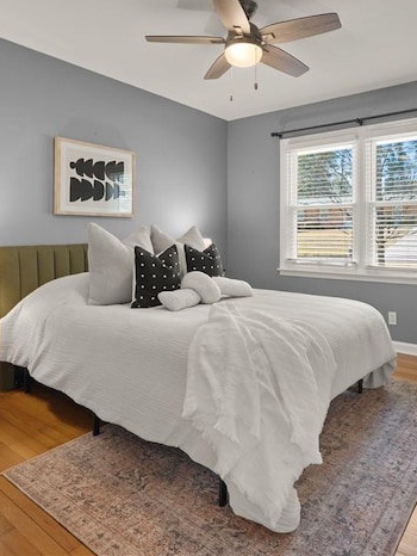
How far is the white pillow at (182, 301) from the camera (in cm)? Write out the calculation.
Edges: (160, 303), (199, 295)
Actual span ~ 25.5 cm
Span in the image = sqrt((199 - 160)**2 + (303 - 295)**2) = 40 px
Focal length ~ 390 px
Distance from the camera = focal length * actual span / span in the image = 390 * 25.5 / 40 = 248.6 cm
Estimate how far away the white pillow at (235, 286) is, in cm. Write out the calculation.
Edges: (212, 277), (252, 295)
Actual span ~ 33.5 cm
Span in the image = sqrt((252 - 212)**2 + (295 - 277)**2) = 44 px
Distance from the camera = focal length * actual span / span in the image = 390 * 33.5 / 44 = 296.9 cm
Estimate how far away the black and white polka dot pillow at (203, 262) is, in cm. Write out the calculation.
Edges: (185, 259), (220, 259)
Actual span ~ 27.4 cm
Span in the image = 220 - 185 = 35 px
Distance from the camera = focal length * actual span / span in the image = 390 * 27.4 / 35 = 305.3 cm
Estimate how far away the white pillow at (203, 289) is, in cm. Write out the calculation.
Edges: (184, 274), (220, 299)
Actual span ~ 30.4 cm
Span in the image = sqrt((220 - 184)**2 + (299 - 274)**2) = 44 px
Distance from the camera = focal length * actual span / span in the image = 390 * 30.4 / 44 = 269.5 cm
